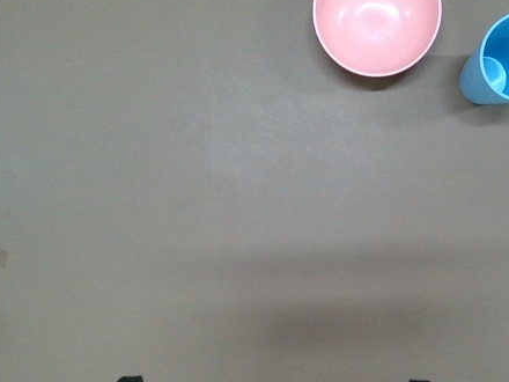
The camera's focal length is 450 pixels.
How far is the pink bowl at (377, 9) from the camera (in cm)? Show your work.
Actual span: about 13.6 cm
Opposite edges: (312, 11), (441, 11)
Span in the image = 441 - 312 = 129 px
Depth = focal length * actual span / span in the image = 450 * 13.6 / 129 = 47.4 cm
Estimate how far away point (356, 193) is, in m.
0.543
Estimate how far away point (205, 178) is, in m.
0.543
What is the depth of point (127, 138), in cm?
53.9
